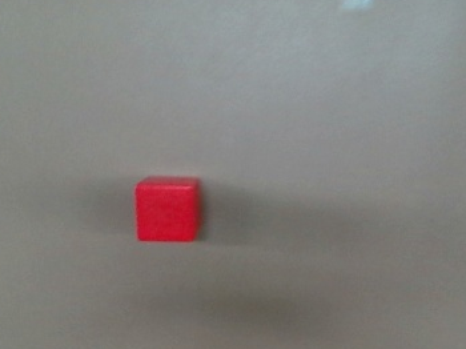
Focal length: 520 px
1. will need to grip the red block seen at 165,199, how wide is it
I'd put it at 0.052 m.
